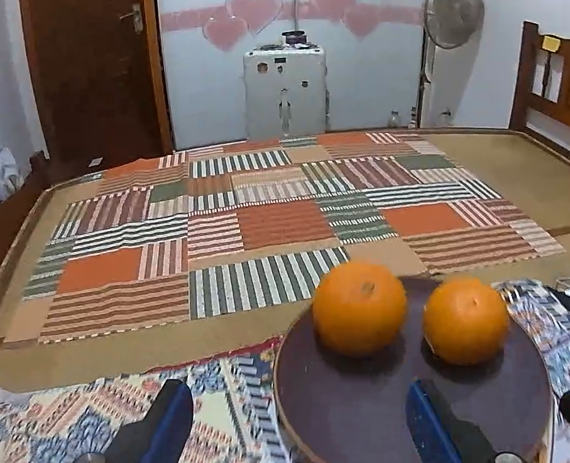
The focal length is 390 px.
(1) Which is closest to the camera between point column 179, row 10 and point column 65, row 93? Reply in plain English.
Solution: Point column 179, row 10, I think.
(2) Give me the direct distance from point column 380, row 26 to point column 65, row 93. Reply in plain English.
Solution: It comes to 2.01m.
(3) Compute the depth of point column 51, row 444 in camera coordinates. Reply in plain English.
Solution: It's about 0.22m away.
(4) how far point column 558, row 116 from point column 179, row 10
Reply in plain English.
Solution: Looks like 1.79m.
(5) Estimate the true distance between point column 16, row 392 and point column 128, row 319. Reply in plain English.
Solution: The distance is about 0.23m.
